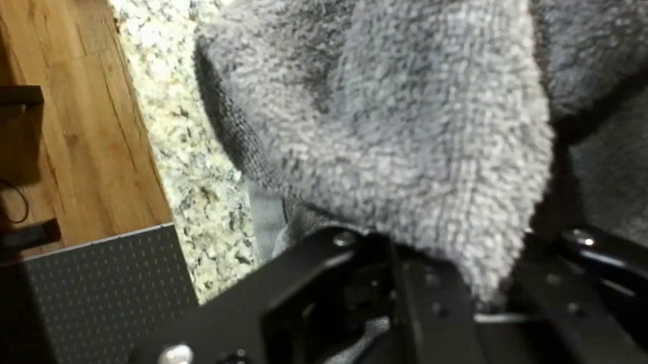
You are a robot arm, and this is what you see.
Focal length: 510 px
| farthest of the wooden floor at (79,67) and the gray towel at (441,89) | wooden floor |
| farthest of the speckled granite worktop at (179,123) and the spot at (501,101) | speckled granite worktop at (179,123) |
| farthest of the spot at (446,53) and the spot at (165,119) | spot at (165,119) |
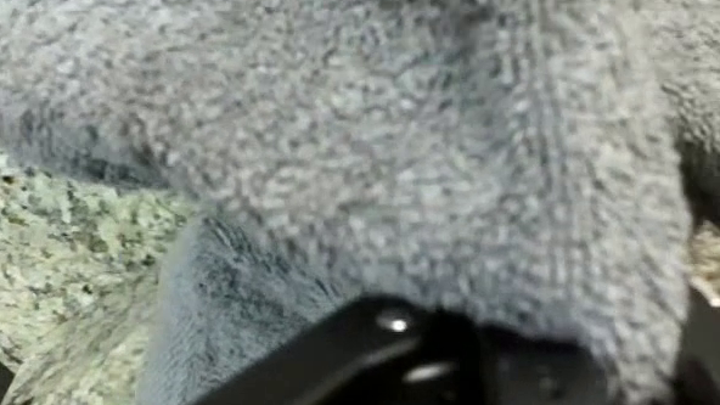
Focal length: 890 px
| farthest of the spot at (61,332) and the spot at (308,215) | spot at (61,332) |
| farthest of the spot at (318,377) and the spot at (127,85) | spot at (127,85) |
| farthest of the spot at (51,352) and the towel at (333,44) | spot at (51,352) |
